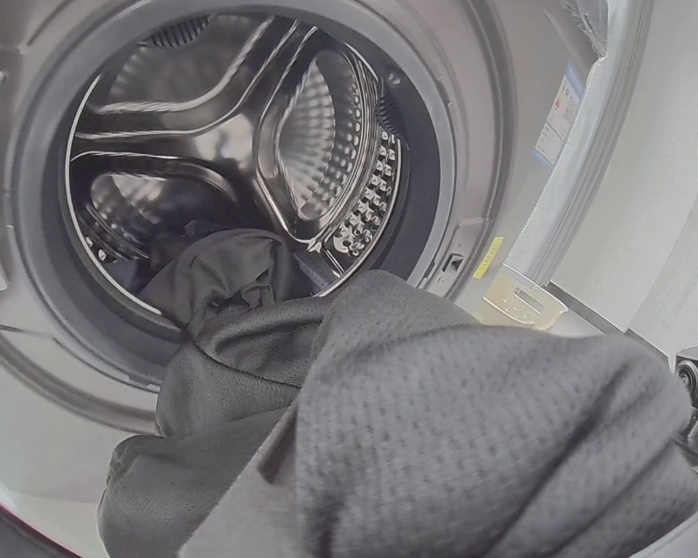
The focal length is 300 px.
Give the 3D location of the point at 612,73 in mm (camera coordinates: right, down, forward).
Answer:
(1552, -1086, 1121)

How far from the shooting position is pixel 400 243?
0.294 metres

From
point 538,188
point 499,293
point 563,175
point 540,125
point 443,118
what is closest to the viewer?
point 443,118

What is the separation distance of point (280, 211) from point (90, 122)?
0.323 metres

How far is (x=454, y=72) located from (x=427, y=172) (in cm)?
8.6

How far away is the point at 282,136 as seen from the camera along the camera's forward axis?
418 mm

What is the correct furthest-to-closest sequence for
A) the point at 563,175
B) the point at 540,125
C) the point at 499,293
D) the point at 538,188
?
the point at 563,175 → the point at 499,293 → the point at 538,188 → the point at 540,125

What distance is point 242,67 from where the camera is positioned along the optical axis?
12.98 inches

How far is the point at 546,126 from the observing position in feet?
0.806

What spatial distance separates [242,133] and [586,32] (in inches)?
17.51

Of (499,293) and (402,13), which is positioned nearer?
(402,13)

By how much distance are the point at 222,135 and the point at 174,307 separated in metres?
0.247

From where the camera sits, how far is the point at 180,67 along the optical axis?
0.981ft

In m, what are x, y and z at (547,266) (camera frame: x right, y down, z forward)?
(1.374, -0.036, 1.887)

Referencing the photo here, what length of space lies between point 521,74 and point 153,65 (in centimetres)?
43.1

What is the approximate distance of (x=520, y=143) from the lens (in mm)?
243

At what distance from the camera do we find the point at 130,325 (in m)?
0.225

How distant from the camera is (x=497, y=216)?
290mm

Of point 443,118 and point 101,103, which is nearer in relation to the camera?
point 443,118

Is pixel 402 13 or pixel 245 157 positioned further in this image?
pixel 245 157

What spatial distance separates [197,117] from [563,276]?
2517mm

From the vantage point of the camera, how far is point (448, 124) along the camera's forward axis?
0.197 meters

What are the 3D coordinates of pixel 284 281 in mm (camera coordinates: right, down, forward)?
(-74, 3, 345)
